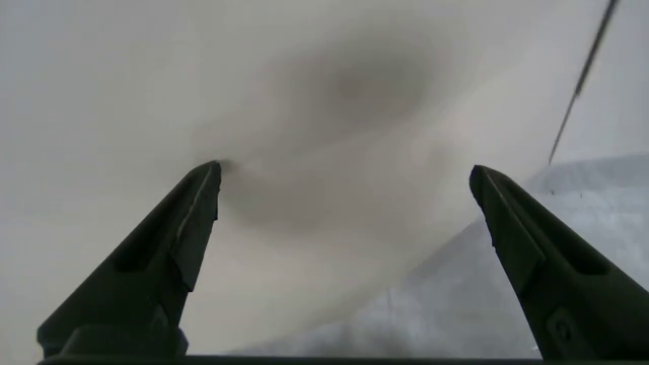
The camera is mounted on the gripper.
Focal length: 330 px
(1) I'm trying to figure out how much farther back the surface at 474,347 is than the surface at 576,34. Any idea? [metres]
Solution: 0.34 m
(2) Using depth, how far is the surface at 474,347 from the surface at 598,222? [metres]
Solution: 0.29 m
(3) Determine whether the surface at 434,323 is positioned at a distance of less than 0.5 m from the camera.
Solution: no
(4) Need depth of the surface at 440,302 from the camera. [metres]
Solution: 0.61 m
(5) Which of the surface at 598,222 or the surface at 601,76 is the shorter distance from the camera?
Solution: the surface at 601,76
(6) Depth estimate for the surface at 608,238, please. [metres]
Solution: 0.52 m
